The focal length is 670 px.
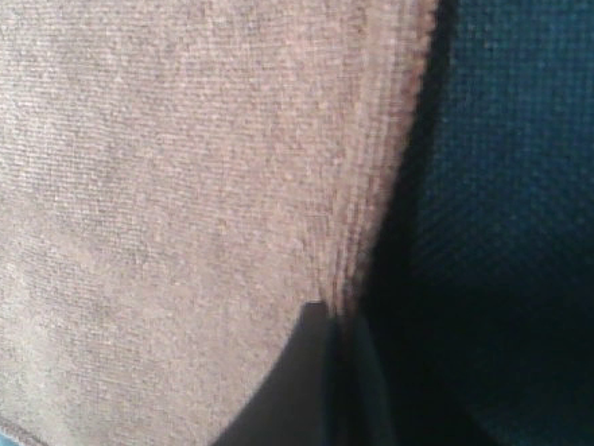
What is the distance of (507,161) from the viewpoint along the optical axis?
0.095 meters

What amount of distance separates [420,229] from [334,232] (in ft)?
0.050

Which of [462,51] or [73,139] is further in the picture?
[73,139]

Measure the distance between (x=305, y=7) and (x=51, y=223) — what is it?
0.087 meters

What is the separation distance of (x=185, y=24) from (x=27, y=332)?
0.340ft

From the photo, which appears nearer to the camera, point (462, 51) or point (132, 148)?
point (462, 51)

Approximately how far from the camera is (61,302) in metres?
0.170

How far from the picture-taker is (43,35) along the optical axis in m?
0.143

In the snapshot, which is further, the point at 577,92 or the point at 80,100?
the point at 80,100

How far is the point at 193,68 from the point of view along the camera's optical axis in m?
0.122

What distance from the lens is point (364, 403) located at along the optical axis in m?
0.093

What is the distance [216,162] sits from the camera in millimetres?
127

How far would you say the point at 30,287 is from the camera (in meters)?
0.176

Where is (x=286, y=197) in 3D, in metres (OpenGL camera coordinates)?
(-0.002, 0.005, -0.120)

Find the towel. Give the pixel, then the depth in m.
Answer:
(148, 119), 0.133 m

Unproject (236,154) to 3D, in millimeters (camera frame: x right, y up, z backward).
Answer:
(-11, 13, -124)

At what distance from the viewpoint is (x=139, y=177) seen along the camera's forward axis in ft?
0.458

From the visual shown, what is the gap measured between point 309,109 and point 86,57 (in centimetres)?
5.3
